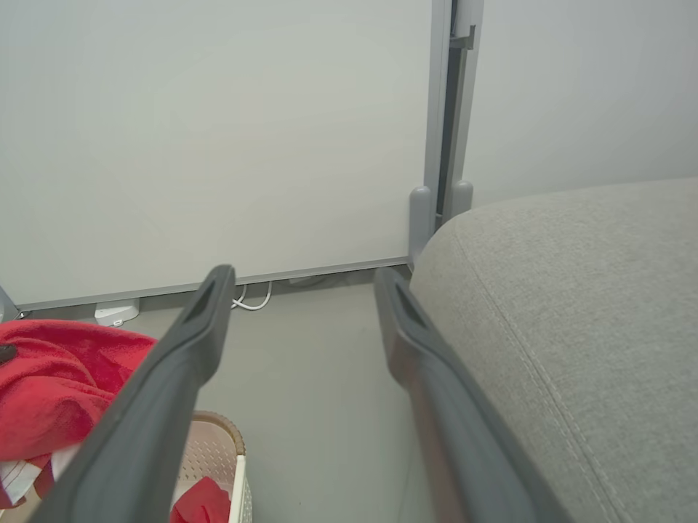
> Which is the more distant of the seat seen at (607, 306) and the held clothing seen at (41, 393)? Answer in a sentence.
The seat is the more distant one.
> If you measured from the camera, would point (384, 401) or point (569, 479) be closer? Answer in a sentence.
It's point (569, 479).
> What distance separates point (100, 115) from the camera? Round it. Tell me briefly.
21 inches.
